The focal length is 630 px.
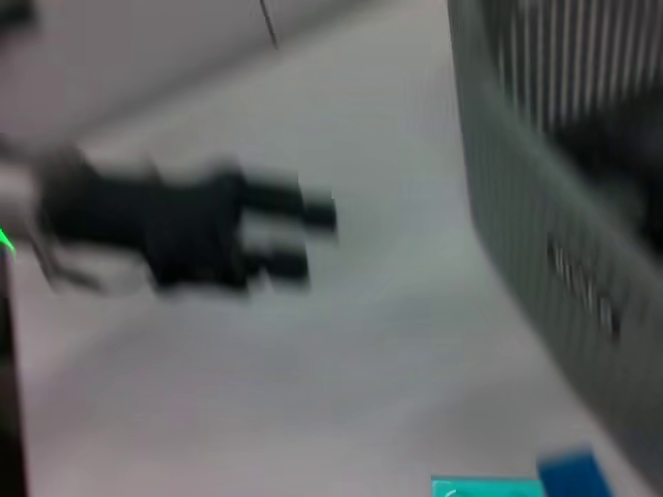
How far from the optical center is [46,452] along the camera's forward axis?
1.499 feet

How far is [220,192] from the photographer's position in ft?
1.24

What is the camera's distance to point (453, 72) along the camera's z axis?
61.4 cm

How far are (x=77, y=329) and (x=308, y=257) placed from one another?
0.661 feet

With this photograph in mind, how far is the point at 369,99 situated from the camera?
61.7 cm

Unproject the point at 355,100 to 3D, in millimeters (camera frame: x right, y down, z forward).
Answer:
(18, -149, 621)

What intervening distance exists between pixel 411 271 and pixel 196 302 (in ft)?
0.58

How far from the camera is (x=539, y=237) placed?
1.074 feet

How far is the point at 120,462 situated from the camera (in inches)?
17.23

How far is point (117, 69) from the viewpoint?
2.135ft

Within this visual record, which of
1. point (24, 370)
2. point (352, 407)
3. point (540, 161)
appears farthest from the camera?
point (24, 370)

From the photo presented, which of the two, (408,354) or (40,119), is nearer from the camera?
(408,354)

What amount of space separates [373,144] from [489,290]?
0.19 m

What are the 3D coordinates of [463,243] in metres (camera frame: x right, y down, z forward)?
(0.098, -0.006, 0.488)

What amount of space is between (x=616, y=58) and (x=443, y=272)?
19.8cm

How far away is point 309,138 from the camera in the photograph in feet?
1.99

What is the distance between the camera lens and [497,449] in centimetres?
38.5

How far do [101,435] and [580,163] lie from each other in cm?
40.8

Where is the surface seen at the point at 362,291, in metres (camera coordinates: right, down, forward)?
(0.019, 0.031, 0.482)

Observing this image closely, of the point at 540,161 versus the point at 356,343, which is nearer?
the point at 540,161

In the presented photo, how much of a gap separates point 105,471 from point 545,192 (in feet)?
1.13

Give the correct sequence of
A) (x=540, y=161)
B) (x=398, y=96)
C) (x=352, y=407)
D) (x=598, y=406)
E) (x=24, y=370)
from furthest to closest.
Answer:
(x=398, y=96), (x=24, y=370), (x=352, y=407), (x=598, y=406), (x=540, y=161)

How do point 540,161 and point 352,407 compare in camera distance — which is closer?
point 540,161
